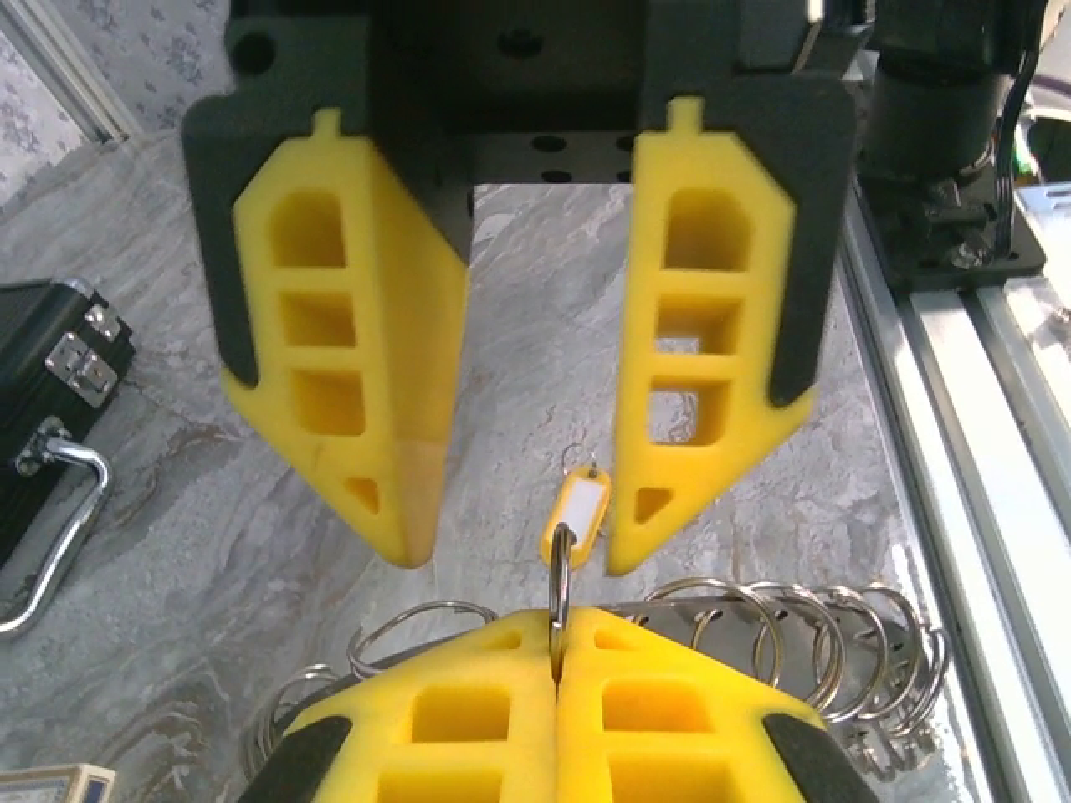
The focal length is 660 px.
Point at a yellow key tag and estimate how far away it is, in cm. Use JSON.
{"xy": [581, 502], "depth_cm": 28.5}
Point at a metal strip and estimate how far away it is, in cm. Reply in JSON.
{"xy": [1028, 770], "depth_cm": 19.9}
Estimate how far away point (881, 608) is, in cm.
23.6
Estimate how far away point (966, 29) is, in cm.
27.8
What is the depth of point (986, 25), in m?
0.274
